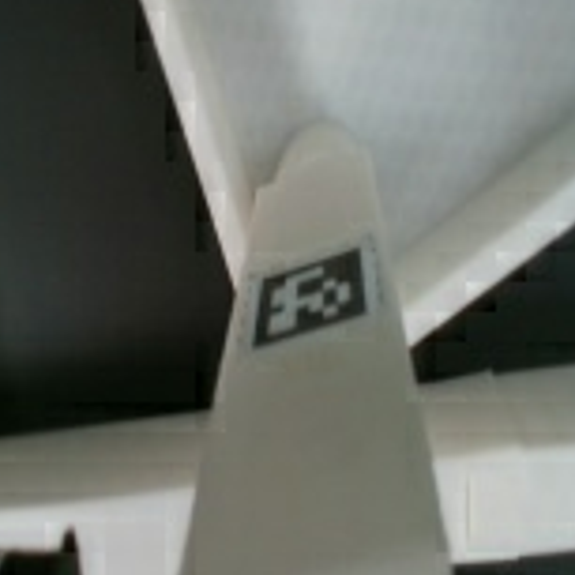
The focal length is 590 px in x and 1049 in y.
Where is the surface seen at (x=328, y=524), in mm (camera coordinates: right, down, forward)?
(5, 16, 73)

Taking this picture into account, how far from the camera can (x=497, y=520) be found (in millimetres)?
186

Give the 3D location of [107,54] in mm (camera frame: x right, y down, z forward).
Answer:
(-58, -42, 190)

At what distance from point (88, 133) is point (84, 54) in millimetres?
14

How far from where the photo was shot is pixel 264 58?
18.7 centimetres

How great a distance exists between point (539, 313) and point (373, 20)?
0.262 feet

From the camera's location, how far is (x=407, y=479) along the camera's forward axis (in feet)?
0.245

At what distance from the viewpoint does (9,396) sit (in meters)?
0.213

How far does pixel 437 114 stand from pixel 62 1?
120mm

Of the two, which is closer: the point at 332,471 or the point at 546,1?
the point at 332,471

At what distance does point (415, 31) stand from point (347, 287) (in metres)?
0.087

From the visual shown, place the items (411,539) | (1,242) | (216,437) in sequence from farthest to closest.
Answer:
(1,242) > (216,437) > (411,539)

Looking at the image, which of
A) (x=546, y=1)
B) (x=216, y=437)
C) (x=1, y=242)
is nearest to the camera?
(x=216, y=437)

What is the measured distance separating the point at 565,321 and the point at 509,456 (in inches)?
1.53

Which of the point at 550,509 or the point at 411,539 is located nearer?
the point at 411,539

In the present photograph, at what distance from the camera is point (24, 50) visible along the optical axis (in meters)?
0.190

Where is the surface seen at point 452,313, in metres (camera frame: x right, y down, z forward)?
(0.056, 0.005, 0.200)

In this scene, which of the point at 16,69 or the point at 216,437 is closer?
the point at 216,437

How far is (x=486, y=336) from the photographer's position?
203 mm

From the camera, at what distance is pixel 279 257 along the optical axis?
0.132 m

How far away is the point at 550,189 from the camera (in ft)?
0.627

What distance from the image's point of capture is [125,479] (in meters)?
0.195

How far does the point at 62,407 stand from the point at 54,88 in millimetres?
64
